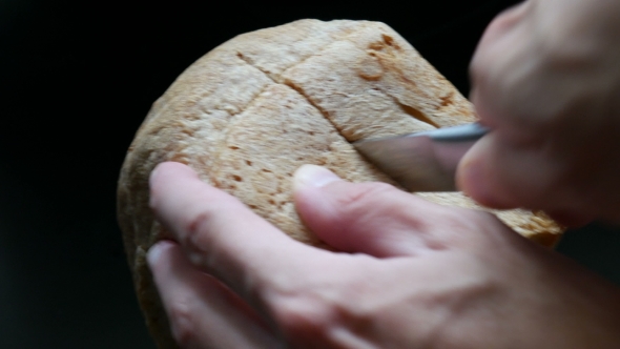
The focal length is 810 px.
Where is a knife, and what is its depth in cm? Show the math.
Pixel: (422, 156)
Edge pixels: (371, 162), (486, 134)
Apparent size = √((486 - 371)² + (162 - 134)²) = 118 px
Real size ≈ 4.3 cm
Distance = focal length × real size / apparent size = 810 × 4.3 / 118 = 29.5 cm
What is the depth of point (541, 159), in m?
0.212
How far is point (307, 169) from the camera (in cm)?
30.4
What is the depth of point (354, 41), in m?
0.349
